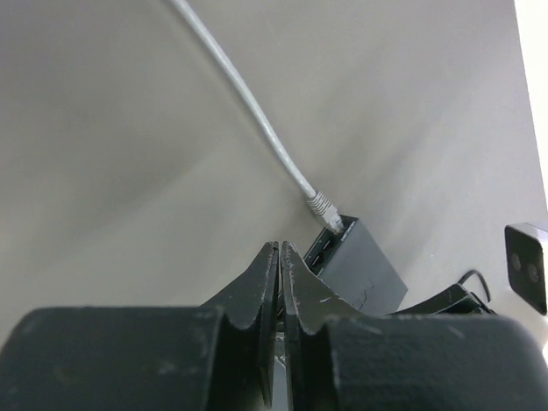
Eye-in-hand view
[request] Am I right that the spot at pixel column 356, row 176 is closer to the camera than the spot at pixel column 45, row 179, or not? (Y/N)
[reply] N.
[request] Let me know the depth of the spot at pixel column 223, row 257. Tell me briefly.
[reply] Close to 219 millimeters.
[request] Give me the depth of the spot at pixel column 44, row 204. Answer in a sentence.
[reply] It's 160 millimeters away.
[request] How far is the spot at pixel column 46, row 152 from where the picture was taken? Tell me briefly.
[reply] Maybe 158 millimeters.
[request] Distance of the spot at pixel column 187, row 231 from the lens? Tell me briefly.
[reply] 203 millimeters.
